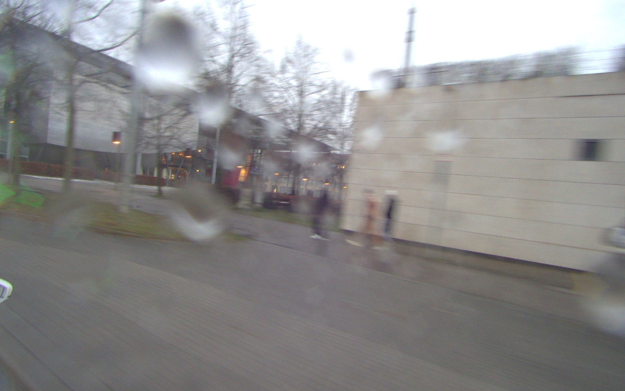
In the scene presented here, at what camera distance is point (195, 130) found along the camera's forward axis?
20.6 meters

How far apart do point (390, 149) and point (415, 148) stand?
0.95 meters

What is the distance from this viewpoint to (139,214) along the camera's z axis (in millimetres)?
10727

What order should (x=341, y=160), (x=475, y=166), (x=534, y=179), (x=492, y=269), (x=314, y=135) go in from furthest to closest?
1. (x=341, y=160)
2. (x=314, y=135)
3. (x=475, y=166)
4. (x=534, y=179)
5. (x=492, y=269)

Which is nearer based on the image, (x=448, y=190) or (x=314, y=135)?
(x=448, y=190)

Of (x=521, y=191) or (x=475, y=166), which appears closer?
(x=521, y=191)

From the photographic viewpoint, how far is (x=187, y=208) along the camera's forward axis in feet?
51.9

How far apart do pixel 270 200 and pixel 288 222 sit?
7.22 metres

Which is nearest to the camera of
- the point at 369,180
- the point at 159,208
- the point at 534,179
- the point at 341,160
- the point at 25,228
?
the point at 25,228

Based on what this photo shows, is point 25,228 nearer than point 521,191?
Yes

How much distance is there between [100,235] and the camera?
23.2 feet

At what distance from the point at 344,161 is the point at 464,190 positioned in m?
19.5

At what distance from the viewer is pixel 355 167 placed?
1285 cm

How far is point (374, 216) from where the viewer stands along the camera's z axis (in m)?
9.36

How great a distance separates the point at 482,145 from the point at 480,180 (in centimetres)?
108

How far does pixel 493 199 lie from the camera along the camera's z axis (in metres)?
10.3

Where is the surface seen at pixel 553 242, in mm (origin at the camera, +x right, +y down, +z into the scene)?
(7092, 1078, 9494)

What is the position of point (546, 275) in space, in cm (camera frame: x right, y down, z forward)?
(621, 182, 859)

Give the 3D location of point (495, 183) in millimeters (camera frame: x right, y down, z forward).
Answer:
(5814, -636, 10277)

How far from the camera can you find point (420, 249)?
10967 mm

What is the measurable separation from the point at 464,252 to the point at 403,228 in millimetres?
2157

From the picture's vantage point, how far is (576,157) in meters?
9.28

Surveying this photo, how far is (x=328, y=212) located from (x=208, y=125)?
8970mm
